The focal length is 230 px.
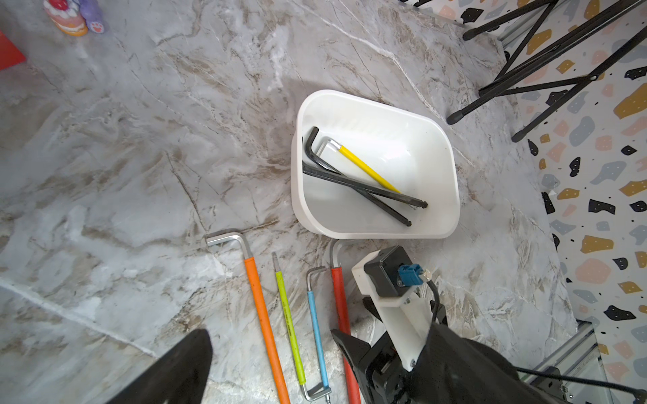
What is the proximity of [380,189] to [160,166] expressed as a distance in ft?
0.882

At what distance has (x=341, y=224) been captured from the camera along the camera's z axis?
30.8 cm

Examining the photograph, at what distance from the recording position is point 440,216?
335mm

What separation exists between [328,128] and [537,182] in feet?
1.894

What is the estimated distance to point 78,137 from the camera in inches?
8.39

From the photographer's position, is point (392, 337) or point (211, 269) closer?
point (392, 337)

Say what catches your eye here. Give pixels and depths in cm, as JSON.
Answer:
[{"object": "white box", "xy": [451, 167], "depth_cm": 32.5}]

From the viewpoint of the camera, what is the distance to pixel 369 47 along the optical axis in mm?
386

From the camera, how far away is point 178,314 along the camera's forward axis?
8.77 inches

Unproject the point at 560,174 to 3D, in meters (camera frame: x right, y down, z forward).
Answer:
(0.610, -0.087, 0.574)

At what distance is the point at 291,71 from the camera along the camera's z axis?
31.8 cm

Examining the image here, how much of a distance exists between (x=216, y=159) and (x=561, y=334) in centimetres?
75.4

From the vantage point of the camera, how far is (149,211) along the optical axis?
22.6 centimetres

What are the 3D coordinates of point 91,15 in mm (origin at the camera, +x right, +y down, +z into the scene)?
(-220, -177, 219)

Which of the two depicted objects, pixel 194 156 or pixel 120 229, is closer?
pixel 120 229

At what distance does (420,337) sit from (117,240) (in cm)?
28.5

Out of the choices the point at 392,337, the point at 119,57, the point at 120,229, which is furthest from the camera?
the point at 119,57

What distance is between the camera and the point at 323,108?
0.934ft
